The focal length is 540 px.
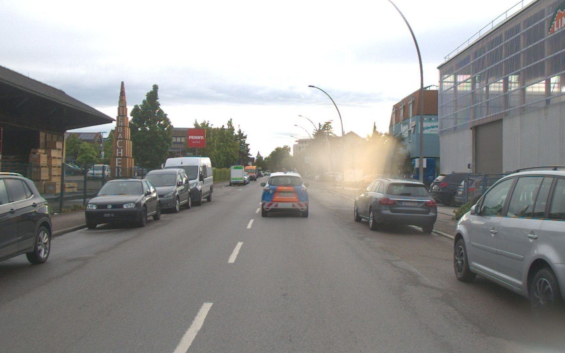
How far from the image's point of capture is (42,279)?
8308 mm

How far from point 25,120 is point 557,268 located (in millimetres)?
35423

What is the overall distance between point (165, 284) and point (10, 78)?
2525 centimetres

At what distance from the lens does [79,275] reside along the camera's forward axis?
849 centimetres

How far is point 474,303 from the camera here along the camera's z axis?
653cm

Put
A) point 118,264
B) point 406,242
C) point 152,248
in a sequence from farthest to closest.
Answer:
point 406,242, point 152,248, point 118,264

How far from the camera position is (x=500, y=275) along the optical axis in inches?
269

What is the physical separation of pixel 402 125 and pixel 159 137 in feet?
120

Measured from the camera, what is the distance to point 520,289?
627 cm

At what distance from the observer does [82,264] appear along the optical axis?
9669 mm

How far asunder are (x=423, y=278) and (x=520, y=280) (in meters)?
1.91

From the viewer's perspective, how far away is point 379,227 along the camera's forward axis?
1493 cm

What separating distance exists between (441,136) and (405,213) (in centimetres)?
4281

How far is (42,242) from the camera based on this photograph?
391 inches

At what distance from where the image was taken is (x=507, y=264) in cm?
664

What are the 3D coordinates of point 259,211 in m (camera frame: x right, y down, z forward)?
(-0.92, 1.36, 22.16)

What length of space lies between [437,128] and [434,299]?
61095 mm

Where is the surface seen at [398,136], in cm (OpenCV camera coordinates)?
(1434, -474, 6667)

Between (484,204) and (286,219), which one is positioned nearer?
(484,204)

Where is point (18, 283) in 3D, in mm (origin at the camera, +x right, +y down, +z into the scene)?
(-3895, 1503, 8101)

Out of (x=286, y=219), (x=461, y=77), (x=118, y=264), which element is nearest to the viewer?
(x=118, y=264)

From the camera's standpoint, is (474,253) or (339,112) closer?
(474,253)

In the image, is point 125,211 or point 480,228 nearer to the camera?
point 480,228
